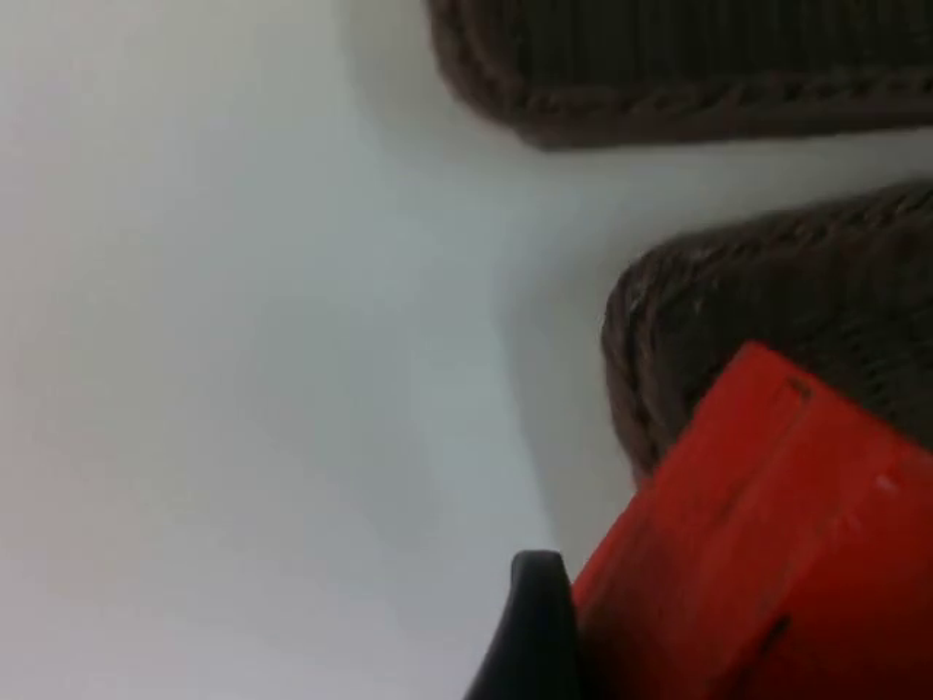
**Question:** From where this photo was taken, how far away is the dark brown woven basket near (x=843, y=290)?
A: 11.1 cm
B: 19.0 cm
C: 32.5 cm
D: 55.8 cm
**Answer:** C: 32.5 cm

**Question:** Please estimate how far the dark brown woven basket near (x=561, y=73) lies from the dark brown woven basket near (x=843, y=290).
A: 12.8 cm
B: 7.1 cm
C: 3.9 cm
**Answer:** A: 12.8 cm

